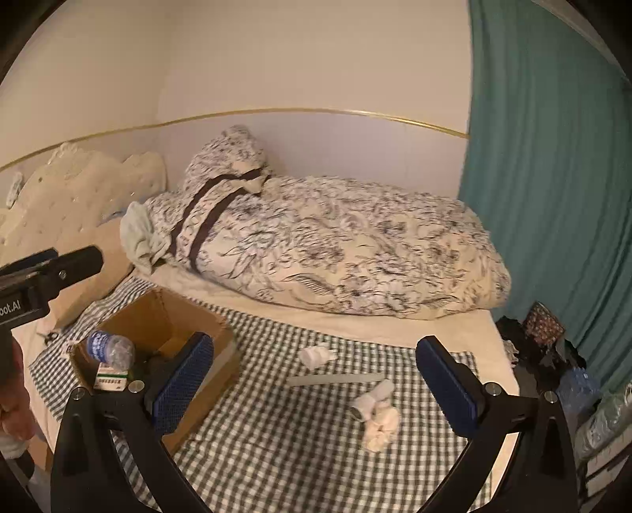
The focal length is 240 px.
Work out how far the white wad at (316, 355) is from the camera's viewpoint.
around 48.2 centimetres
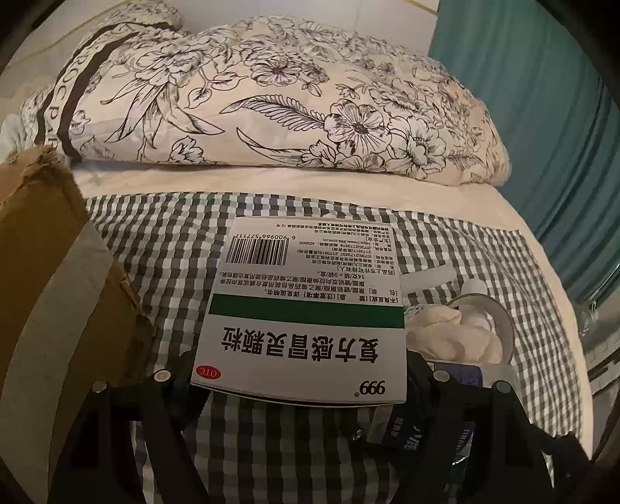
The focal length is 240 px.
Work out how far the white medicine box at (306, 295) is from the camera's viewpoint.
around 8.6 centimetres
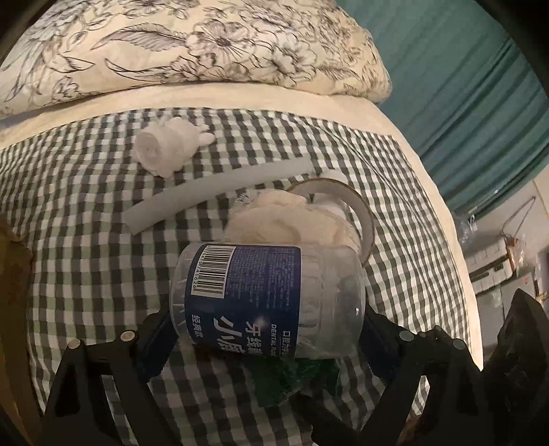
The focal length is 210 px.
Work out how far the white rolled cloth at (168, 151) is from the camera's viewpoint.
around 15.1 centimetres
